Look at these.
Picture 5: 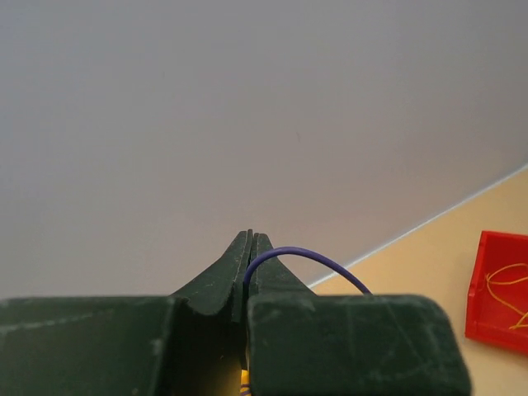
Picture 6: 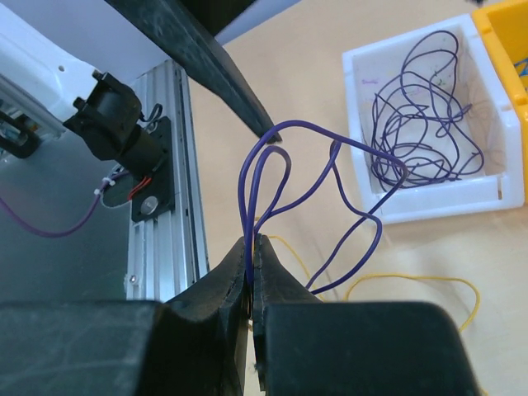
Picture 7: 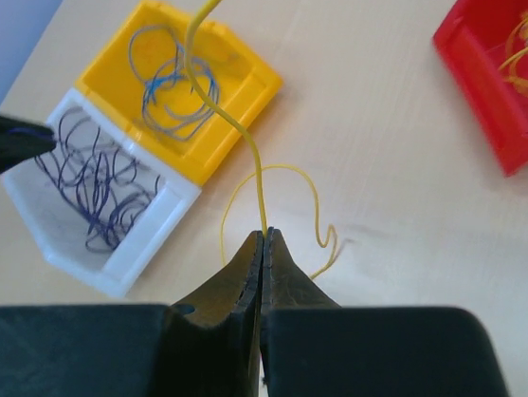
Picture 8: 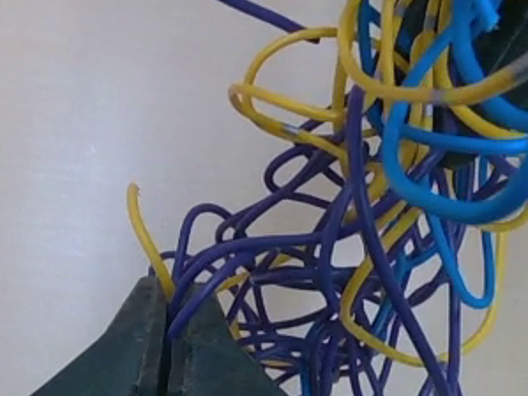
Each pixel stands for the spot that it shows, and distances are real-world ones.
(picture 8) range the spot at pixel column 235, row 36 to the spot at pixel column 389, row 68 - 21.4 centimetres
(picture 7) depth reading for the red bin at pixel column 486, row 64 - 23.1 centimetres
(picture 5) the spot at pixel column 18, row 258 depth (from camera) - 49.5 centimetres
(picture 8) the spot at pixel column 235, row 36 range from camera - 32.7 centimetres
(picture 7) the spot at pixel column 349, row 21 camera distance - 35.5 centimetres
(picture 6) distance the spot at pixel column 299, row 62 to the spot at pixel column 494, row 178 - 33.9 centimetres
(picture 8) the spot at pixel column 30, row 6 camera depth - 31.4 centimetres
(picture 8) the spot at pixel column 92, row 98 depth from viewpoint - 30.4 centimetres
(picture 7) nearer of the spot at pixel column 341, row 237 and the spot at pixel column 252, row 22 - the spot at pixel column 341, row 237
